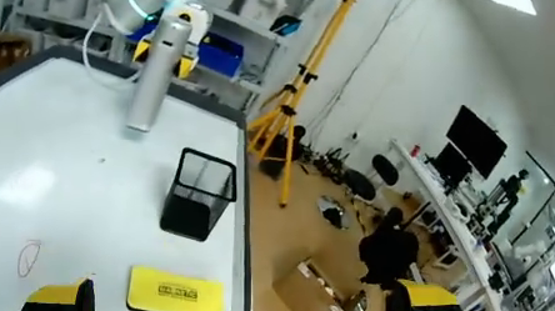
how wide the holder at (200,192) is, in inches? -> 2.7
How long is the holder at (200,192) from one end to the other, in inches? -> 4.8
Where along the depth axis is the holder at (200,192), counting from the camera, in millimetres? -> 306
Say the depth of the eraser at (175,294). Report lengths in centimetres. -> 26.3
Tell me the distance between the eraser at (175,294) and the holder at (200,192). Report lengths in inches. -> 4.8
